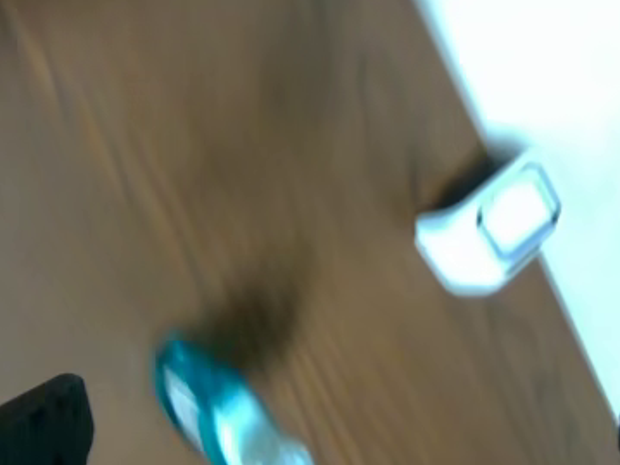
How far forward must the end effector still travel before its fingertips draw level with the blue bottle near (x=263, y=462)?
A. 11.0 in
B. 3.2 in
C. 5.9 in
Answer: C
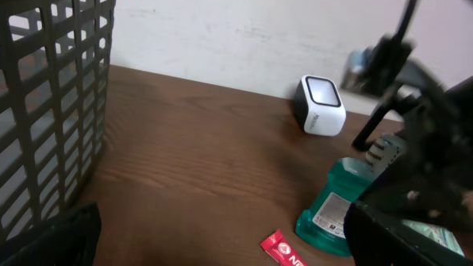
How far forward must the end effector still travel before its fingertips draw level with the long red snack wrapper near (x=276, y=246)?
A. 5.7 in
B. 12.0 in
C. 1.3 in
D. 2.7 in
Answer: A
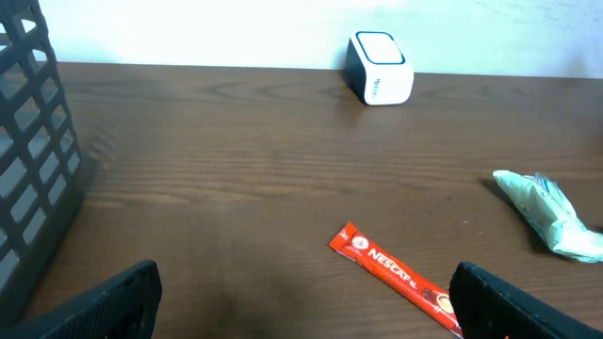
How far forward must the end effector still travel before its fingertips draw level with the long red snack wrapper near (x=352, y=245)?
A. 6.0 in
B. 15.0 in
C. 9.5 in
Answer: A
